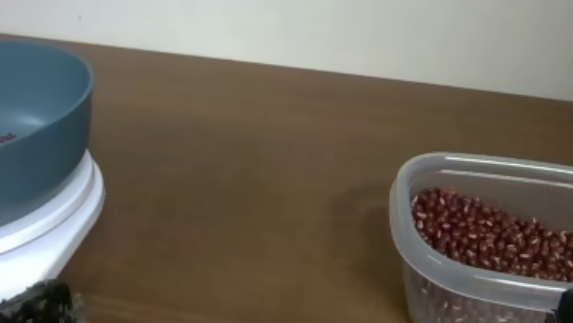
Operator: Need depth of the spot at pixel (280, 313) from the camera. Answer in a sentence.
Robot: In camera coordinates, the spot at pixel (280, 313) has a depth of 0.310 m.
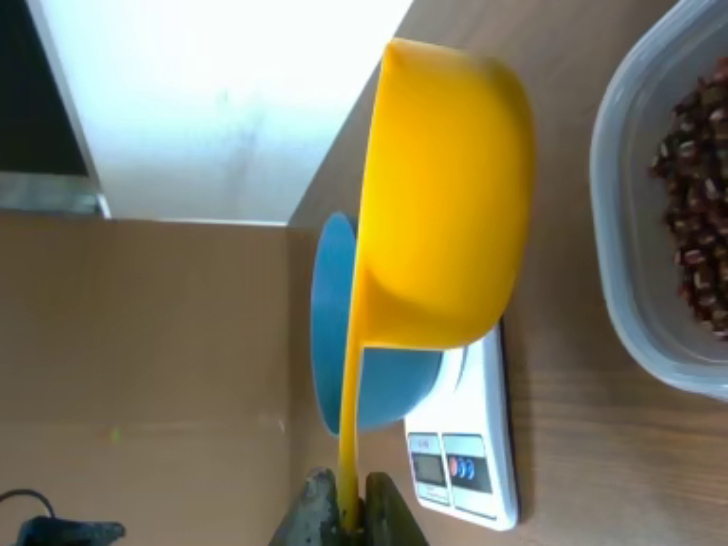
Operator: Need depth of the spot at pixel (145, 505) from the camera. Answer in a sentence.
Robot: In camera coordinates, the spot at pixel (145, 505) has a depth of 1.134 m.
